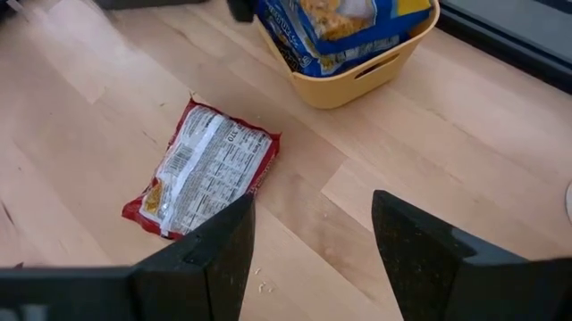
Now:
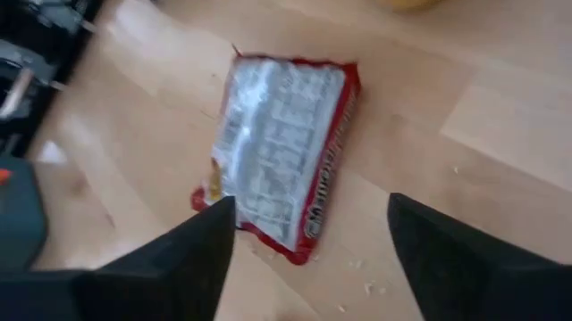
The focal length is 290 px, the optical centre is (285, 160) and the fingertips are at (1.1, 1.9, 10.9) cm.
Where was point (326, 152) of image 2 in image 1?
[249, 190]
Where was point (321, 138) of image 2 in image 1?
[248, 181]
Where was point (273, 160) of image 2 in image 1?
[210, 189]
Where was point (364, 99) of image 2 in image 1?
[279, 158]
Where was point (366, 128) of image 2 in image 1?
[276, 178]
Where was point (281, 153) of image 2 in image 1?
[218, 186]
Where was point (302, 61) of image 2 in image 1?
[243, 122]
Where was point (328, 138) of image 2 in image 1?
[252, 182]
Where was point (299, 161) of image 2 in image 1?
[230, 194]
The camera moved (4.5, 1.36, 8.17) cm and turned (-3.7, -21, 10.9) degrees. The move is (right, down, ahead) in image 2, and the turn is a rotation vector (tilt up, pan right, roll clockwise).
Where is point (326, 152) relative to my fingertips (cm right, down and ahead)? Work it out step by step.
Same point in image 1: (249, 190)
Lens distortion: small
Corrected for the turn = (249, 190) rotated by (3.7, 21, -10.9) degrees = (361, 168)
Disparity in x = 361 - 326 = 35 px
Pixels from centre = 361 - 285 = 76 px
Depth = (focal length * move right - pixels from centre * move ahead) / disparity = (290 * 4.5 - 76 * 8.17) / 35 = (1305 - 620.92) / 35 = 684.08 / 35 = 19.5 cm
Right of the camera = (x - centre x) * depth / focal length = (326 - 285) * 19.5 / 290 = 2.8 cm
Down from the camera = (y - centre y) * depth / focal length = (152 - 160) * 19.5 / 290 = -0.5 cm
From the fingertips = (right, down, depth) - fingertips = (2.8, -0.5, 19.5) - (1.1, 1.9, 10.9) = (1.7, -2.4, 8.6) cm
Is that point where the fingertips would close? no
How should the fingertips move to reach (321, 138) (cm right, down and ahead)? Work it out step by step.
Same point in image 1: (248, 181)
Lens distortion: small
Corrected for the turn = (248, 181) rotated by (3.7, 21, -10.9) degrees = (358, 159)
Disparity in x = 358 - 321 = 37 px
Pixels from centre = 358 - 285 = 73 px
Depth = (focal length * move right - pixels from centre * move ahead) / disparity = (290 * 4.5 - 73 * 8.17) / 37 = (1305 - 596.41) / 37 = 708.59 / 37 = 19.2 cm
Right of the camera = (x - centre x) * depth / focal length = (321 - 285) * 19.2 / 290 = 2.4 cm
Down from the camera = (y - centre y) * depth / focal length = (138 - 160) * 19.2 / 290 = -1.5 cm
From the fingertips = (right, down, depth) - fingertips = (2.4, -1.5, 19.2) - (1.1, 1.9, 10.9) = (1.3, -3.4, 8.3) cm
Is that point where the fingertips would close? no
